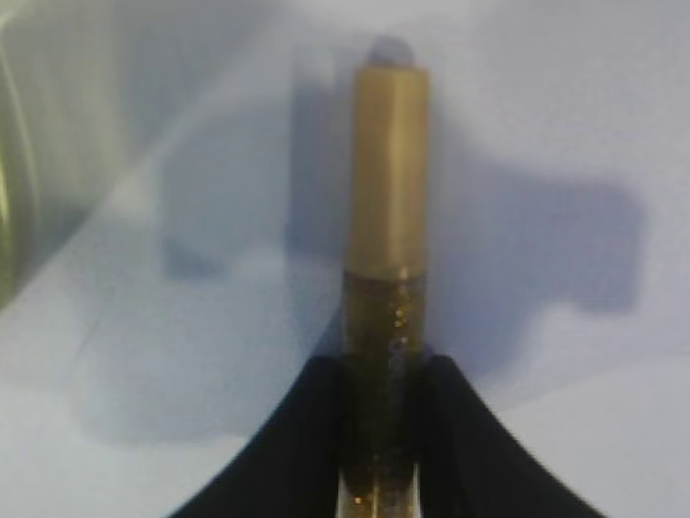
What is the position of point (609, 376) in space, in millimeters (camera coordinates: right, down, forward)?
(48, 21, 118)

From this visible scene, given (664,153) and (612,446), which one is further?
(612,446)

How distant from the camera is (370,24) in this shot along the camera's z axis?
0.10 meters

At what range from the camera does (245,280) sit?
110 millimetres

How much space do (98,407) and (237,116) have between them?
5.8cm

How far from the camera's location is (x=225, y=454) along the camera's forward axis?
4.80 inches

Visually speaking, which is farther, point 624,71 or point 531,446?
point 531,446

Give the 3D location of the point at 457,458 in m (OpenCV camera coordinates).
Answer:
(0.015, 0.026, 0.085)

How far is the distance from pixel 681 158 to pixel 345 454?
0.07 metres

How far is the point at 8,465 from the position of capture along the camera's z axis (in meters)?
0.12

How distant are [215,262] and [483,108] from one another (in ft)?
0.17

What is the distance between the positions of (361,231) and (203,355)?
3.8 centimetres

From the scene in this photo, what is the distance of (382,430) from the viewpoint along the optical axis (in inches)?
4.15

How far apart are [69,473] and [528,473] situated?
85mm

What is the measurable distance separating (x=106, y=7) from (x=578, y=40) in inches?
2.75

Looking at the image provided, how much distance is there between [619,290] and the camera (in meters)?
0.11

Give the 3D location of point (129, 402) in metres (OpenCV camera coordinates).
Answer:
(-0.038, 0.025, 0.118)

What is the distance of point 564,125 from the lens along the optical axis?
0.10 metres

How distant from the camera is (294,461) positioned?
0.09 metres

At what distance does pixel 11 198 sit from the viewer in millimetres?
103
